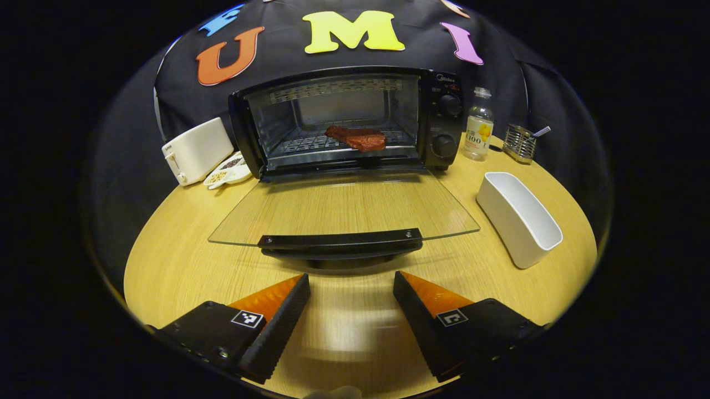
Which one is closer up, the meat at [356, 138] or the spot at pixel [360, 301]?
the spot at pixel [360, 301]

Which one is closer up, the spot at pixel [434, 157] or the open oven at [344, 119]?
the spot at pixel [434, 157]

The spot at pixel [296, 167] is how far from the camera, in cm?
26.1 cm

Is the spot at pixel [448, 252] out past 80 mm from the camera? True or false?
true

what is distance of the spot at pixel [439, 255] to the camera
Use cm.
15.2 cm

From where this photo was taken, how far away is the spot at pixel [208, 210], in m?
0.251 m

